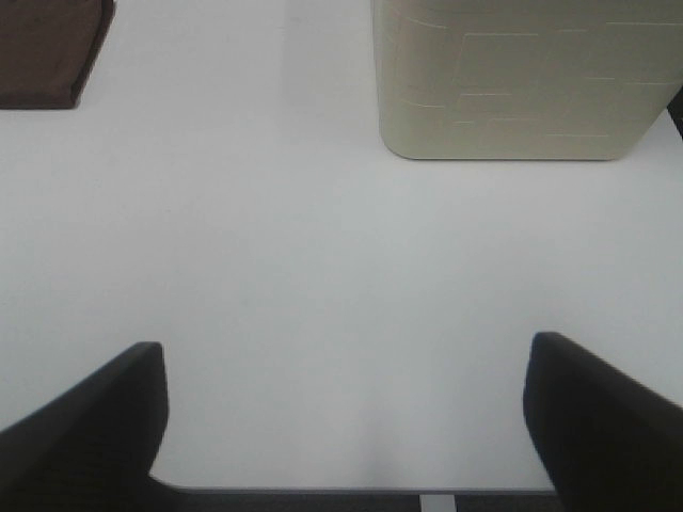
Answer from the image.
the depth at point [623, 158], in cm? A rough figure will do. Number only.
44
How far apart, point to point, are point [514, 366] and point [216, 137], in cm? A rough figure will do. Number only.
29
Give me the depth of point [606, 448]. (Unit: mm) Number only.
89
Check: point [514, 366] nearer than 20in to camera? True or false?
True
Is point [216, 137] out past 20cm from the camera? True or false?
True
